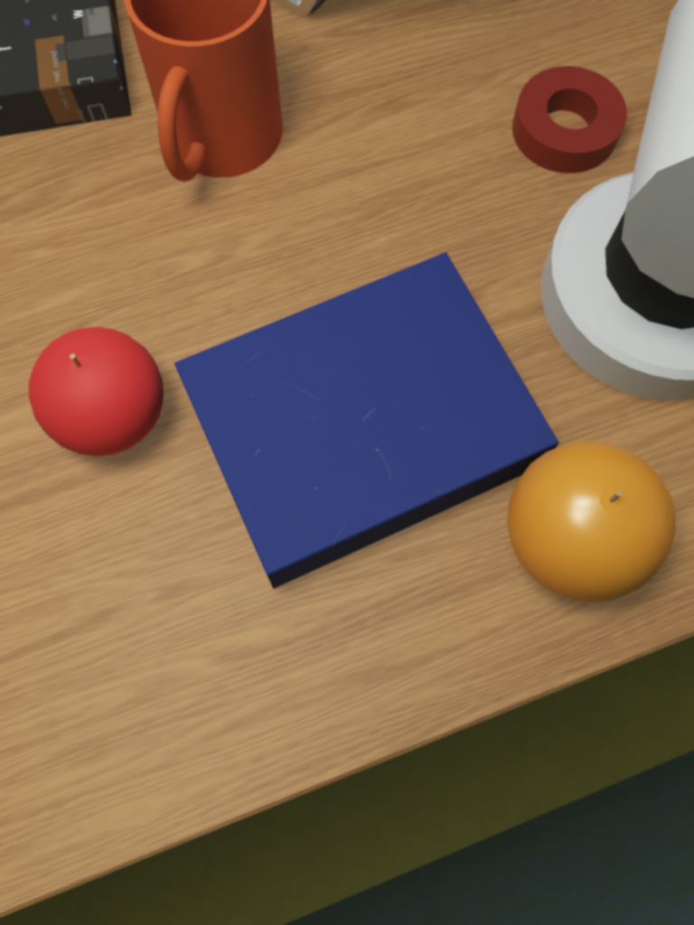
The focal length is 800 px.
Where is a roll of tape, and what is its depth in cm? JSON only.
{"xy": [577, 99], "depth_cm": 51.9}
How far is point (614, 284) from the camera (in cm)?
44.2
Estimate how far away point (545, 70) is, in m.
0.517
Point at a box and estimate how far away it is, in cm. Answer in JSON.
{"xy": [363, 416], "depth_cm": 41.7}
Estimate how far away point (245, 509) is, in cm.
40.0
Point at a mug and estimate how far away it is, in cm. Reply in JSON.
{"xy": [211, 82], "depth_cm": 43.9}
